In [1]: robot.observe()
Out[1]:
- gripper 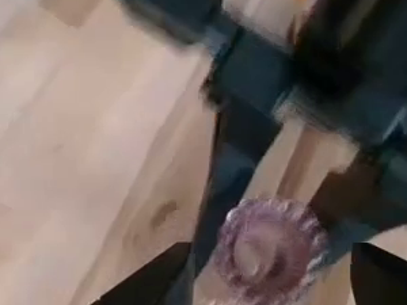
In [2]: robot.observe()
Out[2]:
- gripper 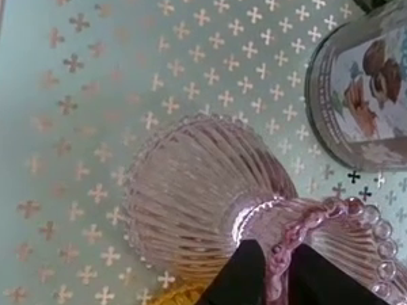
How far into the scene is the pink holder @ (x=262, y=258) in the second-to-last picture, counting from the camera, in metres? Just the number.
0.163
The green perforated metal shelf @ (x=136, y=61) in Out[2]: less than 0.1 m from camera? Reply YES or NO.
NO.
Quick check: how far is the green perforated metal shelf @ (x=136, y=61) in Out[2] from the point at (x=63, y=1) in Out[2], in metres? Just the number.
0.060
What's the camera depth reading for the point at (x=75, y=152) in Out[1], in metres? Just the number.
0.298
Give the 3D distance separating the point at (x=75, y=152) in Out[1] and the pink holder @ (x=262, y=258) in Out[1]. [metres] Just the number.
0.176
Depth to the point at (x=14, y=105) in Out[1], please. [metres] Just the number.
0.295
